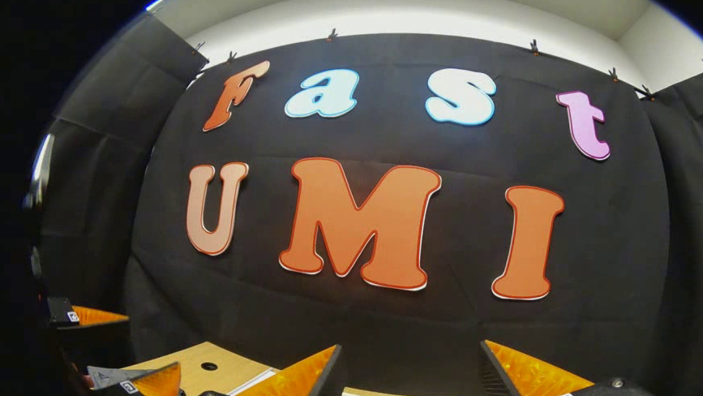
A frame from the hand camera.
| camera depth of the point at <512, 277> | 46.3 cm. |
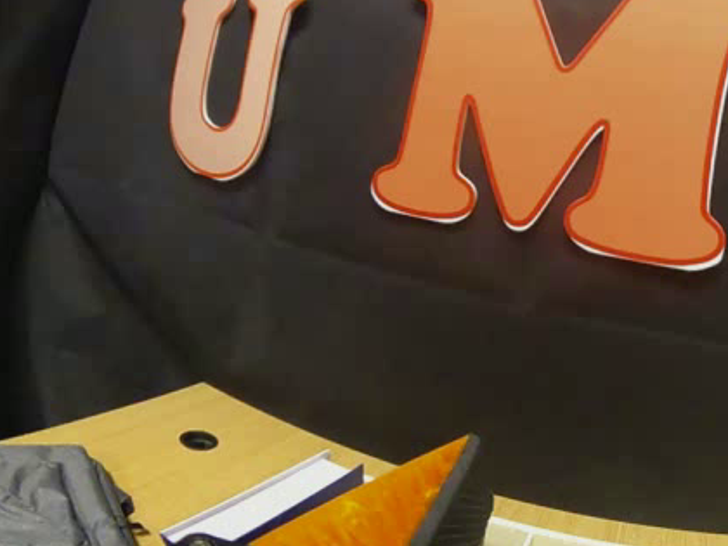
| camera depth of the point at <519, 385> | 55.4 cm. |
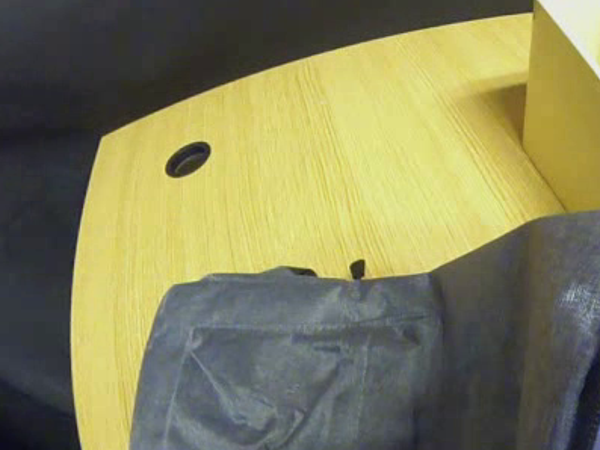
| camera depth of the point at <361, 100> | 56.2 cm. |
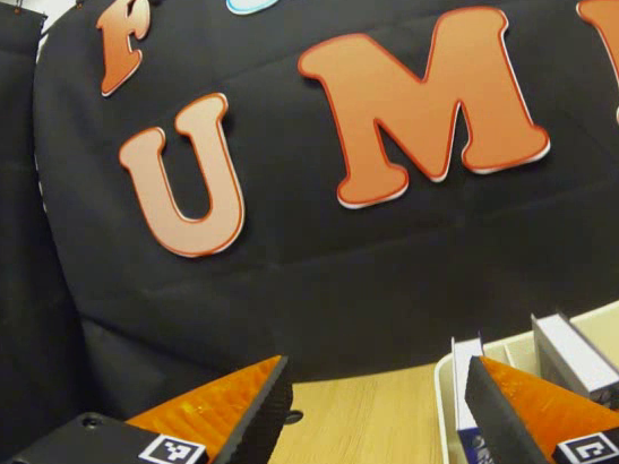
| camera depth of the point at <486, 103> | 51.1 cm. |
